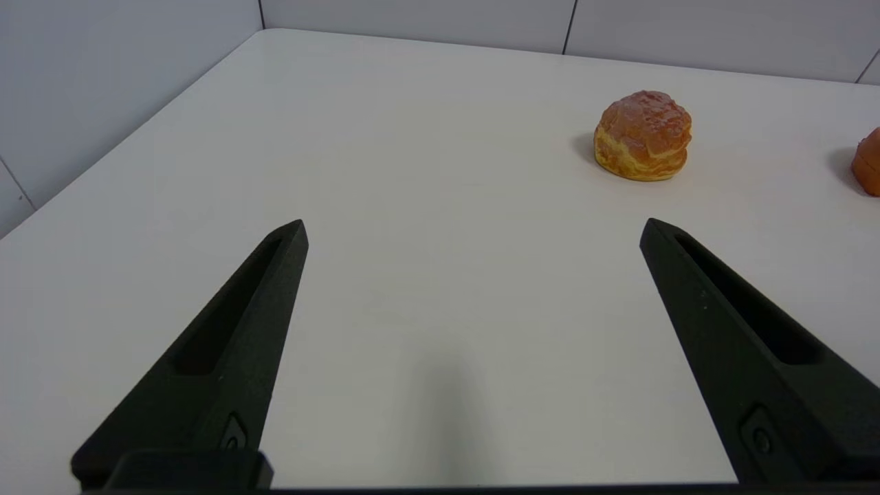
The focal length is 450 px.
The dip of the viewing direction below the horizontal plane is 41°.
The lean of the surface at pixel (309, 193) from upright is 90°.
